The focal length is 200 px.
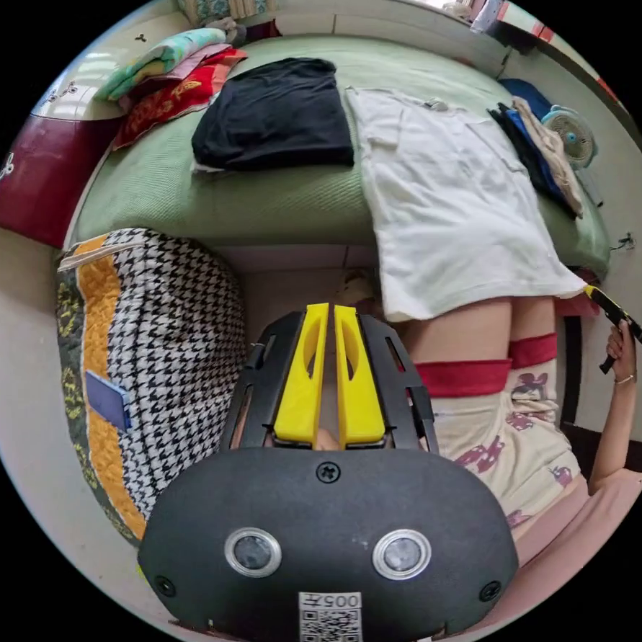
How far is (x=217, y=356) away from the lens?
1.711ft

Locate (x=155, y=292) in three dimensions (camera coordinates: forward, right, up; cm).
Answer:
(33.9, -34.4, 5.9)

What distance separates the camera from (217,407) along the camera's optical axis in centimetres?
47.5

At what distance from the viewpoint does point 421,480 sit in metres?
0.04

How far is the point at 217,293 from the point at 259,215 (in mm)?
284

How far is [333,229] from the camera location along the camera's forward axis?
353 mm

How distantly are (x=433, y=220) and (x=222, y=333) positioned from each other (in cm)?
56.3

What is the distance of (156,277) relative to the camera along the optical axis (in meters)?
0.34

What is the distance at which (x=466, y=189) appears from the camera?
0.28 m

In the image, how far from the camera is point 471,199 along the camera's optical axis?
0.28 metres

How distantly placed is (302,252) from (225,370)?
411 millimetres

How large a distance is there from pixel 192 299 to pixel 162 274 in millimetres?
109

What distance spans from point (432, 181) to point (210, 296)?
0.57 meters

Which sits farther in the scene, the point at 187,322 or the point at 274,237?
the point at 187,322

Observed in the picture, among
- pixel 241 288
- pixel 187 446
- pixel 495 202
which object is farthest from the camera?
pixel 241 288

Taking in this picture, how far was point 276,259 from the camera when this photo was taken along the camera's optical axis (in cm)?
56.7

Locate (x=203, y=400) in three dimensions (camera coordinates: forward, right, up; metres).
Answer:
(0.438, -0.296, -0.197)

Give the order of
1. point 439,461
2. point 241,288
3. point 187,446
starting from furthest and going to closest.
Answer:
point 241,288, point 187,446, point 439,461

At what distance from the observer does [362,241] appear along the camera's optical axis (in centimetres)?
38.8

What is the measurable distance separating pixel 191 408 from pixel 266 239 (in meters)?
0.41

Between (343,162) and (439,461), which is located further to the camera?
(343,162)

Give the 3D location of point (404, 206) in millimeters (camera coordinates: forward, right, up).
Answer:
(284, 136, 189)

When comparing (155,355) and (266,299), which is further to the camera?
(266,299)
